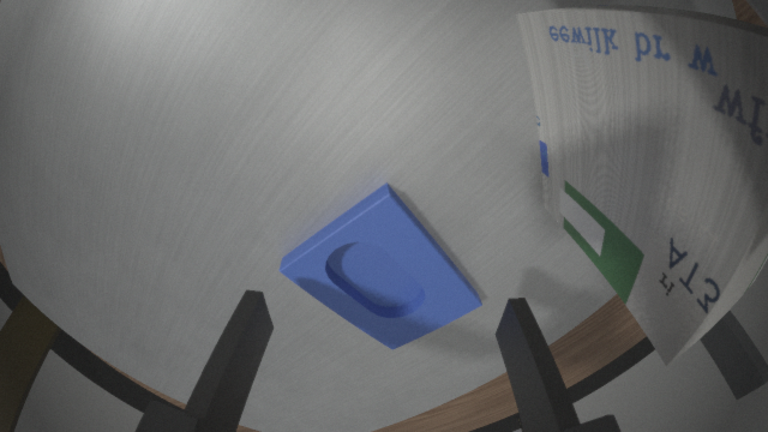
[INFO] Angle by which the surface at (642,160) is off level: 90°
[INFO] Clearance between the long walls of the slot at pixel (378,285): 3 centimeters
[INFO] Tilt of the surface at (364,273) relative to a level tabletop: 0°
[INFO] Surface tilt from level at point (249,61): 0°
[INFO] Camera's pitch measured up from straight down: 33°
